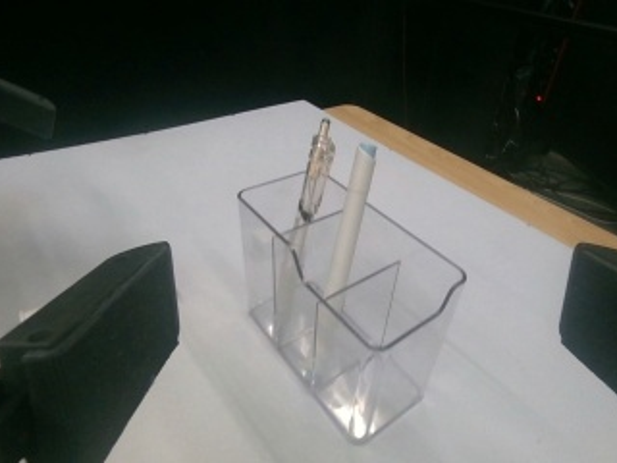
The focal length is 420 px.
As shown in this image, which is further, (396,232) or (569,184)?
(569,184)

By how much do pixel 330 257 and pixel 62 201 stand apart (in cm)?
29.7

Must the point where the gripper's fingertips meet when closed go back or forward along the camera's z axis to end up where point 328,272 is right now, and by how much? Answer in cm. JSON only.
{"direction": "forward", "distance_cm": 14.0}

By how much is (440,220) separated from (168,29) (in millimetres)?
632

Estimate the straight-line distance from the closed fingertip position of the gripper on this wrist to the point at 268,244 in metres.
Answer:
0.126

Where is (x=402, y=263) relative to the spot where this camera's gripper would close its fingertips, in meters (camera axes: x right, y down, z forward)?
(0.040, 0.012, 0.124)

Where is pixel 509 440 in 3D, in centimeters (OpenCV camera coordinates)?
(11.8, 12.2, 23.9)

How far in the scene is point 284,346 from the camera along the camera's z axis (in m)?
0.266

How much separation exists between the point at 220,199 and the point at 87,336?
1.243 ft

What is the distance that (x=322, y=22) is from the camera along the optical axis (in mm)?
1086

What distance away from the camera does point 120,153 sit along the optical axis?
19.66 inches

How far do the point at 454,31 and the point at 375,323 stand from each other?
1.486 m

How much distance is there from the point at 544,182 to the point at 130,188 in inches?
77.26

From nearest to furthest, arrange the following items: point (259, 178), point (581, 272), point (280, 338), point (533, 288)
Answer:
point (581, 272), point (280, 338), point (533, 288), point (259, 178)

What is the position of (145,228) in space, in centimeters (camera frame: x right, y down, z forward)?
(-14.8, -0.3, 38.6)

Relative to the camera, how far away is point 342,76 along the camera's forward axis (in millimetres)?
1230

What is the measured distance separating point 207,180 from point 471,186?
31.6 centimetres

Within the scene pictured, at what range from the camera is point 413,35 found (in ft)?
4.584

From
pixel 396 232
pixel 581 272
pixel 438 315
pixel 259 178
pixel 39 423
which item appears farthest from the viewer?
pixel 259 178

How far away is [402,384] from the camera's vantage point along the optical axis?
0.220m

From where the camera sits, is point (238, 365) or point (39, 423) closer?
point (39, 423)

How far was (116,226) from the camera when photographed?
1.272ft

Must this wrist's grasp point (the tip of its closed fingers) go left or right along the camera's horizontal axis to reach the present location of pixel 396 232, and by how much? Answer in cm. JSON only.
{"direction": "right", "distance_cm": 3.7}

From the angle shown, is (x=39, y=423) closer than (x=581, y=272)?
Yes

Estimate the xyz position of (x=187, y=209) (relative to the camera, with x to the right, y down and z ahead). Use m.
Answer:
(-0.117, -0.022, 0.413)

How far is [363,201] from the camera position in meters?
0.242

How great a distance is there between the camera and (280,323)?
259 millimetres
